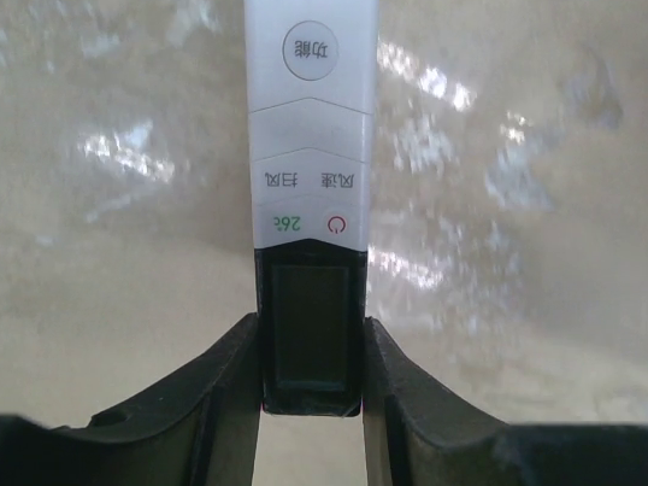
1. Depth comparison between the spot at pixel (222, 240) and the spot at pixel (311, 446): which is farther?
The spot at pixel (311, 446).
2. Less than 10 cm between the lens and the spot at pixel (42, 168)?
No.
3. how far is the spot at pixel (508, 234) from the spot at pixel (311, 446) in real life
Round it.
13 cm.
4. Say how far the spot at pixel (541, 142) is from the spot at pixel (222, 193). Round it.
11 cm.
